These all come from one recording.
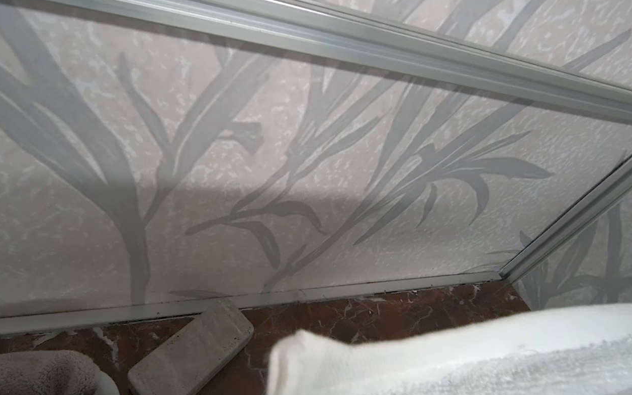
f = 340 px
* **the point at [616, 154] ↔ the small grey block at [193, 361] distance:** 76 cm
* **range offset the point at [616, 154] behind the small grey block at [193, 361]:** 28 cm
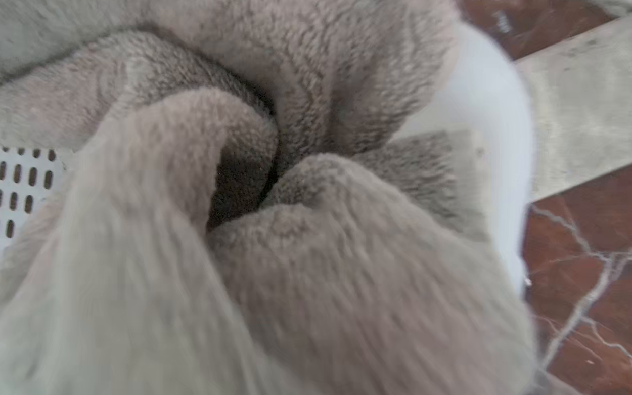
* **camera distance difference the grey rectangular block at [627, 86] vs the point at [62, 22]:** 11 cm
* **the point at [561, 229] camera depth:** 23 cm
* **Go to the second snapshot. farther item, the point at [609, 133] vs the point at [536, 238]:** the point at [536, 238]
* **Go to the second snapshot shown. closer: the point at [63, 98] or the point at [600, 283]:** the point at [63, 98]
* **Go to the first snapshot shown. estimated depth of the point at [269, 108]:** 35 cm
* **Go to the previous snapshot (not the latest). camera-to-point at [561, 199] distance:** 72 cm
